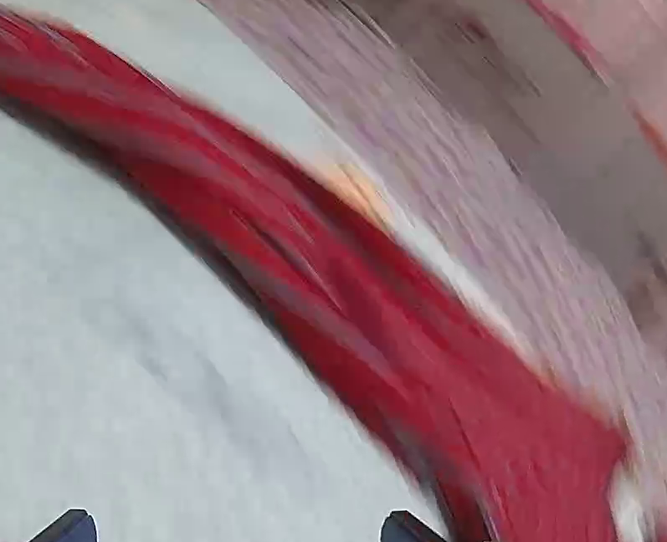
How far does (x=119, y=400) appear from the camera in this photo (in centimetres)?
22.0

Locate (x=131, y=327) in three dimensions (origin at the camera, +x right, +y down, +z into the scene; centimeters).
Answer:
(-8.4, 2.3, 24.9)

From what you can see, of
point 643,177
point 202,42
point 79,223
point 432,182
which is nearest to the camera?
point 79,223

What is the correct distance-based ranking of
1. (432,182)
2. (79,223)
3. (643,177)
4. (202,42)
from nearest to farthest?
(79,223) < (202,42) < (432,182) < (643,177)

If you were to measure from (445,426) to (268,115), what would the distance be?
0.930ft

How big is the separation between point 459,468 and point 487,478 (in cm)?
2.9

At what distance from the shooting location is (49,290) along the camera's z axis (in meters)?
0.23

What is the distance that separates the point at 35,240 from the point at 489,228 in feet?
1.95

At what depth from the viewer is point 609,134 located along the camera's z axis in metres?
1.87

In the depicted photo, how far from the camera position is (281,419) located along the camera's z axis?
0.906 ft

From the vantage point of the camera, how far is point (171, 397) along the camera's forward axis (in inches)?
9.41

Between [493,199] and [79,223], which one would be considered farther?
[493,199]

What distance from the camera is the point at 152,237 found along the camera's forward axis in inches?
11.64

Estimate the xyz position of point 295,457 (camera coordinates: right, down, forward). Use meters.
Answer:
(-0.016, 0.082, 0.266)

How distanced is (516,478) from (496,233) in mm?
415

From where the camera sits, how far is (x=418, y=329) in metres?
0.39

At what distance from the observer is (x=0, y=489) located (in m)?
0.16

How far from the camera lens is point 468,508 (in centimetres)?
32.0

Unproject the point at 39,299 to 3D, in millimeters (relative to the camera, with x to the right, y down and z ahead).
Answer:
(-114, 9, 223)

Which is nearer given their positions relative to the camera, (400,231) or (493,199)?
(400,231)

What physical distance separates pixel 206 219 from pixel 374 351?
11.3 cm

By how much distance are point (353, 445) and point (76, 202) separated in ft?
0.59

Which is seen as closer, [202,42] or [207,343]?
[207,343]
